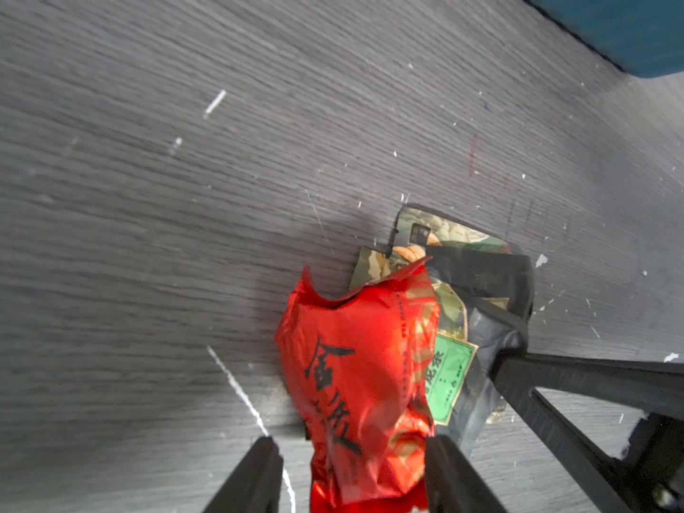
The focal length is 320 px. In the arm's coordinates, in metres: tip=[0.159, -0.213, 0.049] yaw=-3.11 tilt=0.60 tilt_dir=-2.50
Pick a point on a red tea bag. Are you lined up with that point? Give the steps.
Red tea bag: pixel (352, 376)
Spot straight below the gripper: (344, 458)
Gap right in the picture ≈ 0.003 m
Gap up in the picture ≈ 0.024 m
Picture right, in the arm's axes = (cos(yaw), sin(yaw)) = (cos(-3.11), sin(-3.11)) = (-1.000, -0.032)
Picture up, in the arm's axes = (-sin(yaw), cos(yaw)) = (0.032, -1.000)
Move = gap right * picture right + gap up * picture up = 0.003 * (-1.000, -0.032) + 0.024 * (0.032, -1.000) = (-0.002, -0.024) m
New position = tip + move = (0.159, -0.213) + (-0.002, -0.024) = (0.157, -0.237) m
Length of the move = sqrt((-0.002)^2 + (-0.024)^2) = 0.024 m
Lined up (within 0.02 m)? 0.024 >= 0.02, so no
